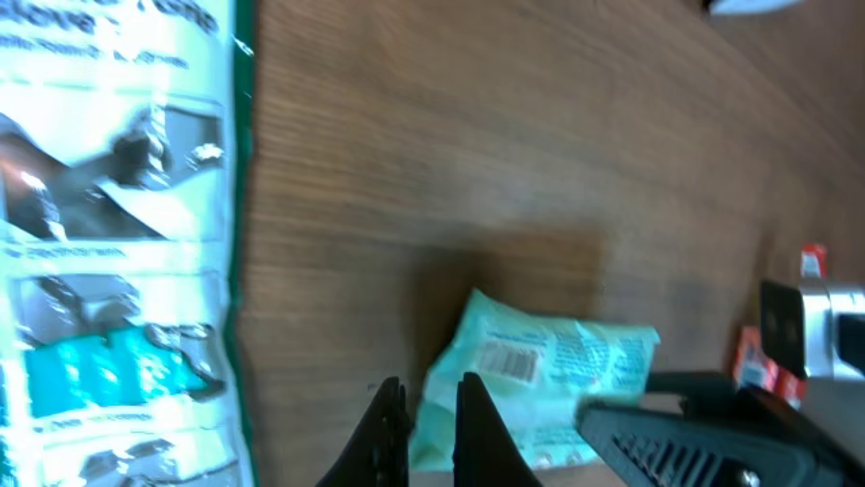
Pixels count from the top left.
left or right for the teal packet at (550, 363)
Confirmed: right.
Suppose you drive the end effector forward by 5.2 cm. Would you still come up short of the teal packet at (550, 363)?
yes
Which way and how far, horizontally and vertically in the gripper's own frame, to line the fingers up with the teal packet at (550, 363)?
The gripper should go 5.2 cm right and 5.9 cm down.
